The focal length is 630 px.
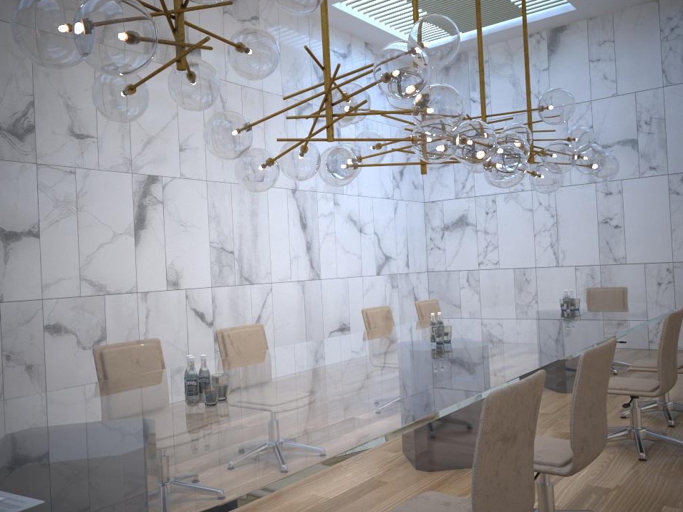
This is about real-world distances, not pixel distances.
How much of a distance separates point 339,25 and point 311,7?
6621 millimetres

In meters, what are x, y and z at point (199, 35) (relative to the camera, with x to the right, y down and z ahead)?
(-1.67, -2.59, 7.49)

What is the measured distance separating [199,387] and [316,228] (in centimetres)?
625

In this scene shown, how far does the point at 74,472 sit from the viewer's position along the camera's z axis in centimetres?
192

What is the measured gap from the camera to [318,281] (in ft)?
29.4

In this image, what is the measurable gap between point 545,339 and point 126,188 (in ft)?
14.6

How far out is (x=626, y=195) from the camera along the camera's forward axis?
9.30 m

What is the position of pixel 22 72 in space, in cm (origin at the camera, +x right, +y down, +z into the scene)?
(-290, -167, 583)

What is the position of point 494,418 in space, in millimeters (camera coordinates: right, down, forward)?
(492, 523, 2033)

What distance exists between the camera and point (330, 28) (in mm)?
9480

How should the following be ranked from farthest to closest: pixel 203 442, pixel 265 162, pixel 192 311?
pixel 192 311
pixel 265 162
pixel 203 442

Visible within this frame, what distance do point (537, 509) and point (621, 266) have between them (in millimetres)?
7007

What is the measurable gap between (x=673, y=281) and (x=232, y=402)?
26.3 ft

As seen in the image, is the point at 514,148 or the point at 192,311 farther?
the point at 192,311

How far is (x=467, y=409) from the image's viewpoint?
432 centimetres

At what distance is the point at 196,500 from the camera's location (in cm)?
163

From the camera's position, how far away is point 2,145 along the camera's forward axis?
18.6 ft

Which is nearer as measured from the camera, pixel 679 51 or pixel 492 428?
pixel 492 428

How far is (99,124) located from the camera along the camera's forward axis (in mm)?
6407

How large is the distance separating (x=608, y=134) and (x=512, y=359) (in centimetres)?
696

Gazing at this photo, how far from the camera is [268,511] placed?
3.73 meters

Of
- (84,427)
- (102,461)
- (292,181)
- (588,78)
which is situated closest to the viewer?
(102,461)

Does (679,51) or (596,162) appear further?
(679,51)
